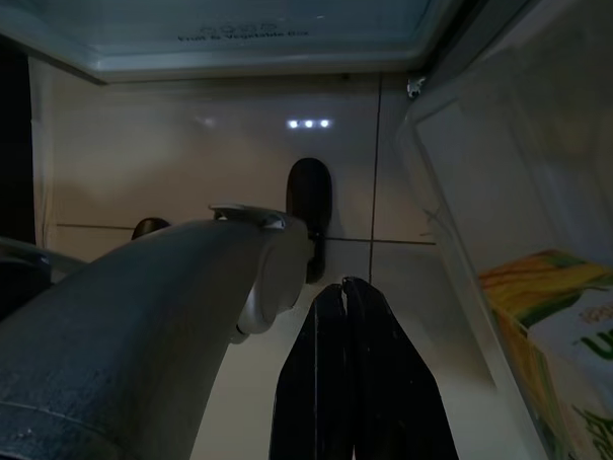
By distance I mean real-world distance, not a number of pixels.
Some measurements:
Prompt: What distance separates the spot at pixel (129,63) from the spot at pixel (70,159)?
Response: 22.3 centimeters.

Prompt: depth of the spot at pixel (109,46)
Response: 56.3 centimeters.

Prompt: Which one is closer up, the spot at pixel (51,419) or the spot at pixel (330,220)?
Response: The spot at pixel (51,419).

Prompt: Is the separation between the spot at pixel (70,159) and the camera under 30 centimeters? (Y/N)
Response: N.

Prompt: How far away from the viewer does the spot at pixel (66,30) sit?
Response: 52.1 centimeters.

Prompt: Work out how far the spot at pixel (129,63) is from the camera's viewpoint.
Response: 58.2 centimeters.

